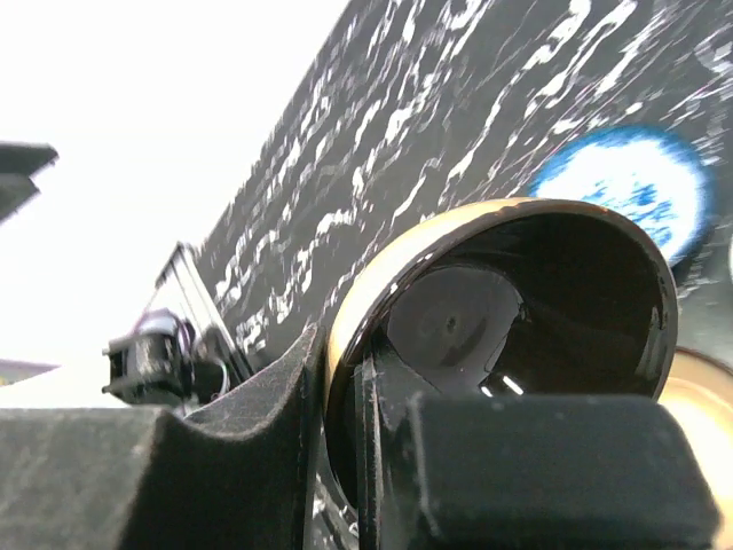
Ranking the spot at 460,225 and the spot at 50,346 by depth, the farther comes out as the spot at 50,346.
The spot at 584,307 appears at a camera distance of 0.15 m.
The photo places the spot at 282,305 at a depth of 0.58 m.
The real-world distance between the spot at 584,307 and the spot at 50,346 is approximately 0.91 m.
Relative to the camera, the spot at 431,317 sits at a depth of 0.17 m.
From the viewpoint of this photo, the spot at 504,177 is 0.42 m away.
